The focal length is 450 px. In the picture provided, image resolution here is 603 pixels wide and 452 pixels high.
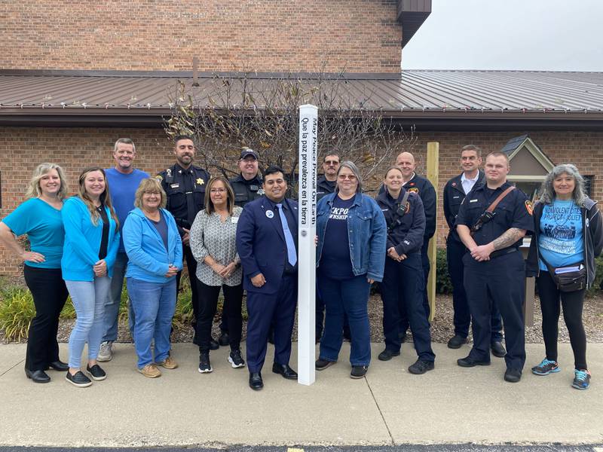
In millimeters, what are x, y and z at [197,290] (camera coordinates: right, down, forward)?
(-1106, 682, 4734)

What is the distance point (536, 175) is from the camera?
6.16 metres

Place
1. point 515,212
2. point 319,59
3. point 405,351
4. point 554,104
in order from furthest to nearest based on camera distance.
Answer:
point 319,59
point 554,104
point 405,351
point 515,212

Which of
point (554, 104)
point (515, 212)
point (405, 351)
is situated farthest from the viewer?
point (554, 104)

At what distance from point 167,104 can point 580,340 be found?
22.7 feet

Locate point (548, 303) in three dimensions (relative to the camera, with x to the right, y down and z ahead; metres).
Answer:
(2.29, 0.72, 4.15)

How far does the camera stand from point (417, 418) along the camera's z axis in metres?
3.45

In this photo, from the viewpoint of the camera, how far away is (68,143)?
28.7 feet

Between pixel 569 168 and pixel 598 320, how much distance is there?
137 inches

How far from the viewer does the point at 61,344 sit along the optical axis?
520 centimetres

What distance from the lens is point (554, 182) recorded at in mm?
4020

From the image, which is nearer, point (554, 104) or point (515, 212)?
point (515, 212)

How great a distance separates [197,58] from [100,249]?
8.86 meters

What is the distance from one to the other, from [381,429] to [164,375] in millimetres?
2109

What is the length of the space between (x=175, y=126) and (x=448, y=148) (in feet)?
17.4

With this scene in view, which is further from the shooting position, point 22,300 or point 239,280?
point 22,300

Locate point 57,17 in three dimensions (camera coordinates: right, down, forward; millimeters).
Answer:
(-6268, -5357, 11492)

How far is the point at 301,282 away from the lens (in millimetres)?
4004

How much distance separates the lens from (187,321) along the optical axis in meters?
5.71

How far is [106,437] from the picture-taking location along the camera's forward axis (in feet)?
10.4

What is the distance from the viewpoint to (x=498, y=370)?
4.36 meters

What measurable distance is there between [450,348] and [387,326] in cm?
89

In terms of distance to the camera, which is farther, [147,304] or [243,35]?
[243,35]
